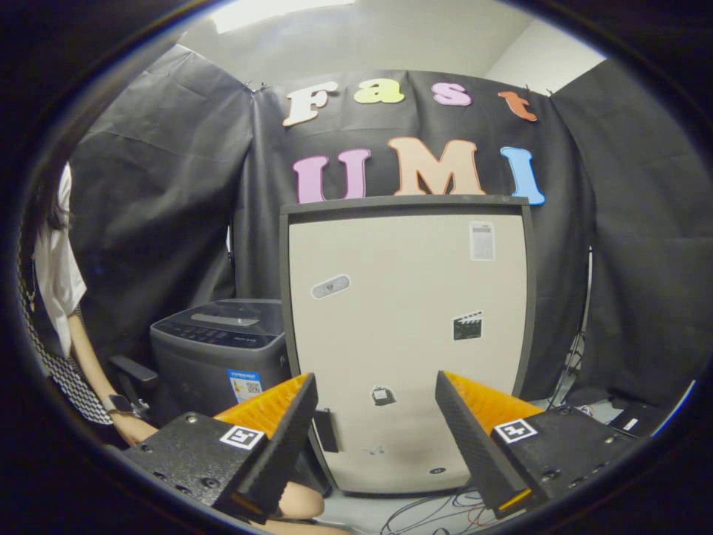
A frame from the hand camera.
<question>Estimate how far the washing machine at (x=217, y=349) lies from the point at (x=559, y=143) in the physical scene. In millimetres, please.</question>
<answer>approx. 1422 millimetres</answer>
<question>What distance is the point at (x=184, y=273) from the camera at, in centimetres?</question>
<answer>approx. 64.7 centimetres</answer>
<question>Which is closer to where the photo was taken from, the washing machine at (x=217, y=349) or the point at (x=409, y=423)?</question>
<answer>the point at (x=409, y=423)</answer>
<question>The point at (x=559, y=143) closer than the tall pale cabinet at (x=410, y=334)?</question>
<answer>no</answer>
